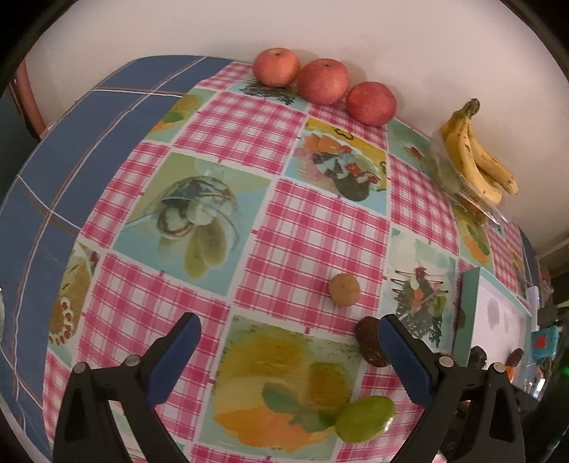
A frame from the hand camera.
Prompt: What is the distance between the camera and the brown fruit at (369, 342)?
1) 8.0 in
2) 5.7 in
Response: 2

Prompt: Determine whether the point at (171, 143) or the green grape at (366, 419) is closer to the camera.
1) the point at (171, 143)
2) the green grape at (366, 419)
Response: 2

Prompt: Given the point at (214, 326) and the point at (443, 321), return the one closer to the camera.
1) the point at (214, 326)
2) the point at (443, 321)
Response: 1

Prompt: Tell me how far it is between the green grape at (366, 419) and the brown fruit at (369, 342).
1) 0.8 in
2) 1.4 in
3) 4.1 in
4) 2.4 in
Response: 4

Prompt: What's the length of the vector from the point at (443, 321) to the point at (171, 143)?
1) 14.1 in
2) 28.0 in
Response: 1

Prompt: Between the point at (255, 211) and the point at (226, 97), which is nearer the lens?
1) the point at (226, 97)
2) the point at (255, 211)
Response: 2

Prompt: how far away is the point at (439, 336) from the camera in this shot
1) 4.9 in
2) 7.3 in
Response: 2

